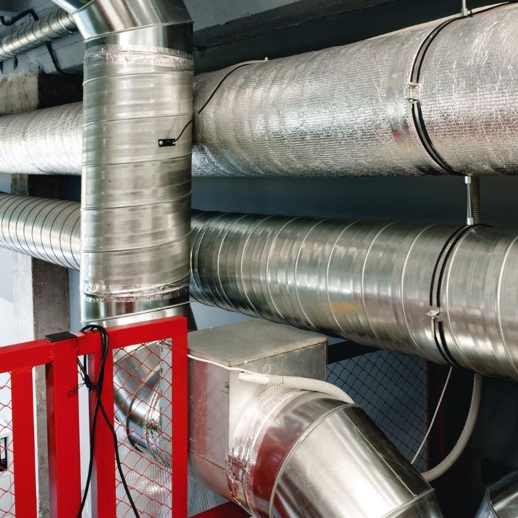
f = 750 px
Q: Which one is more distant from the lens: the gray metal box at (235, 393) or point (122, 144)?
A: point (122, 144)
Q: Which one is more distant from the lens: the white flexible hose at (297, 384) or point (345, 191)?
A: point (345, 191)
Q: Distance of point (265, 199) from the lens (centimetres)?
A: approx. 367.7 centimetres
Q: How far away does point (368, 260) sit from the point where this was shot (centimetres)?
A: approx. 232.4 centimetres
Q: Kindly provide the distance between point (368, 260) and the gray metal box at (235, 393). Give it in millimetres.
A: approx. 566 millimetres
